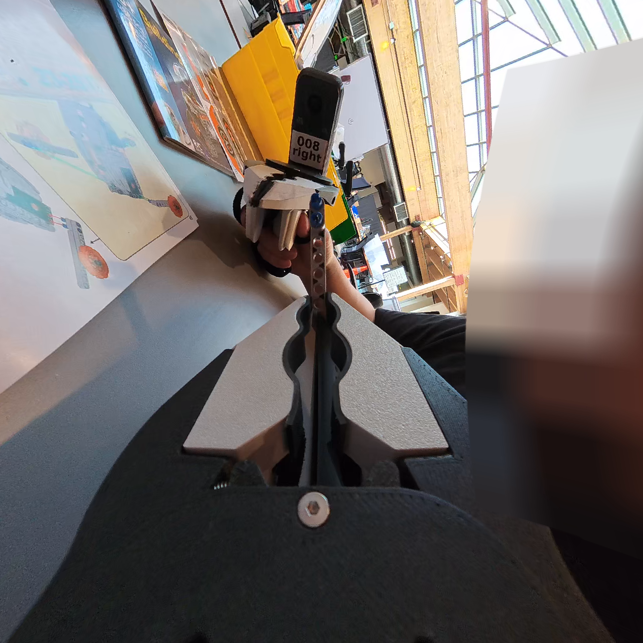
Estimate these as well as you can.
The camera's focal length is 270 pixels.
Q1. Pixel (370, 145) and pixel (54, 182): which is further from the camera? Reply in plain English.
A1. I'd go with pixel (370, 145).

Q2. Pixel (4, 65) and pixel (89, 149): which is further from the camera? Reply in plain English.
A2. I'd go with pixel (89, 149).

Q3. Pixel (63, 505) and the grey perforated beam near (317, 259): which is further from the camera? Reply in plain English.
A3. I'd go with the grey perforated beam near (317, 259).

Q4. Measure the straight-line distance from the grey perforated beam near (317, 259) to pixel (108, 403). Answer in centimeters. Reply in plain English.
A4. approx 11.1 cm

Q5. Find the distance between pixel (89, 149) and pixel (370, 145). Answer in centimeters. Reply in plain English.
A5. Around 413.5 cm.

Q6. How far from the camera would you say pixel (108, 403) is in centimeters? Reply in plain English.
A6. I'd say 11.3 cm.

